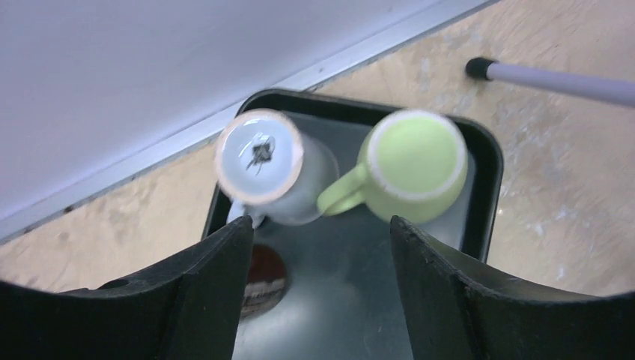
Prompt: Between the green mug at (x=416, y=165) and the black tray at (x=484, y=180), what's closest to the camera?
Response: green mug

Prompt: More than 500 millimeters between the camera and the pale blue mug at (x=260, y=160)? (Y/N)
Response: N.

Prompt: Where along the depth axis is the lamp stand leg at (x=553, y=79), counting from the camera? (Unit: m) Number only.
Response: 0.219

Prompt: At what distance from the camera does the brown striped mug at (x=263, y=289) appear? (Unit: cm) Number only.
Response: 25.7

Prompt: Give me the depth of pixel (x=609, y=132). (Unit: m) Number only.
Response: 0.270

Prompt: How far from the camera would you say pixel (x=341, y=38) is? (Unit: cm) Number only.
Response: 32.4

